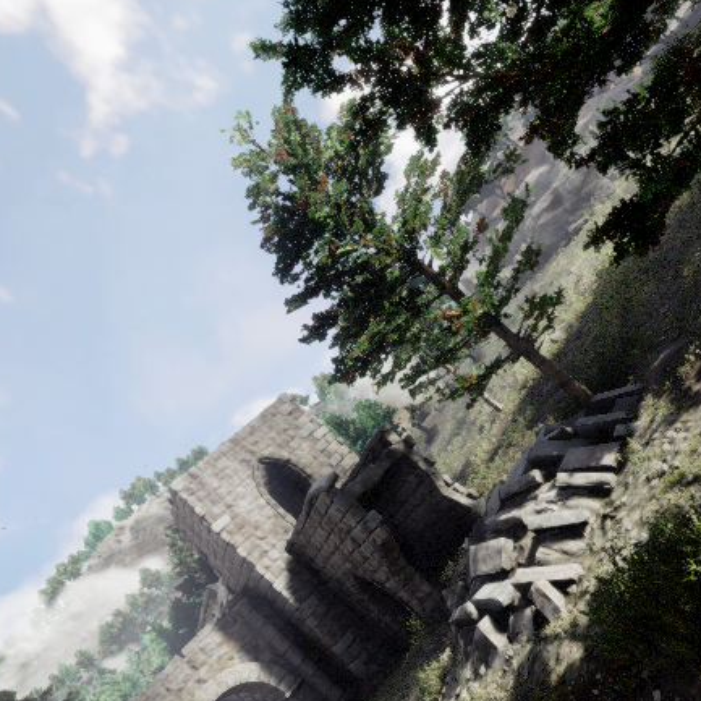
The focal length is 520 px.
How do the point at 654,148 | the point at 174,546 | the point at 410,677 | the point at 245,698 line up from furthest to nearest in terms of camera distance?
the point at 174,546 → the point at 245,698 → the point at 410,677 → the point at 654,148

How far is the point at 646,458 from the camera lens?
8.17 m

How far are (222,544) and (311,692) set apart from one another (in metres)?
6.14

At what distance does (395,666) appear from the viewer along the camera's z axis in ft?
50.5

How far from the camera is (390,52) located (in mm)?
4161

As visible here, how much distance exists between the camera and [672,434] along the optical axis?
794cm

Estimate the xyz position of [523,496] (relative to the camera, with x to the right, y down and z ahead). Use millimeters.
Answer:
(3711, 3164, 10678)

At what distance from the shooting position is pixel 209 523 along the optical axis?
1780 centimetres

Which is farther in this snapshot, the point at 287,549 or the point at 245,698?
the point at 245,698

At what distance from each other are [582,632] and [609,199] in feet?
113

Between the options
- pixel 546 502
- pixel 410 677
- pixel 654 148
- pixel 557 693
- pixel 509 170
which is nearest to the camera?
pixel 654 148

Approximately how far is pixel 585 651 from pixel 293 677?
14.5 m

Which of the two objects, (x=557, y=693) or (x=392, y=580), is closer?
(x=557, y=693)

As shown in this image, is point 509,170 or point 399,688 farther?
point 399,688

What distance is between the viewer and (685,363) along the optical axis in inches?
364

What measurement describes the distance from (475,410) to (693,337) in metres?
19.5

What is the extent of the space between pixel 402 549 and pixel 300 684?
5881mm

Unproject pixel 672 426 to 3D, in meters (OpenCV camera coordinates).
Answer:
(5.25, 1.27, 8.13)

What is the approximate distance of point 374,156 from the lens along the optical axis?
12.9 meters

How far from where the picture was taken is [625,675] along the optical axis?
5435 mm

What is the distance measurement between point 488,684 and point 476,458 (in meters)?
11.6

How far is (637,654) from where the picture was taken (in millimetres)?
5285

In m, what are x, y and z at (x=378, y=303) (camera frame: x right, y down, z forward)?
(0.71, -1.10, 13.21)
